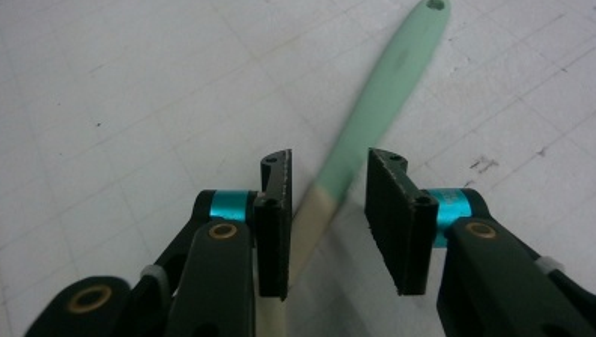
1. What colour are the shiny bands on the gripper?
Bright blue or turquoise
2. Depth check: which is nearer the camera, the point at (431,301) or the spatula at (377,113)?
the point at (431,301)
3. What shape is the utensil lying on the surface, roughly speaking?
Long and thin
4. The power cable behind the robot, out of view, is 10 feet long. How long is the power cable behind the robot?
The power cable is 10 feet long.
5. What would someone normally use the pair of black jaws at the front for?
Gripping and picking things up
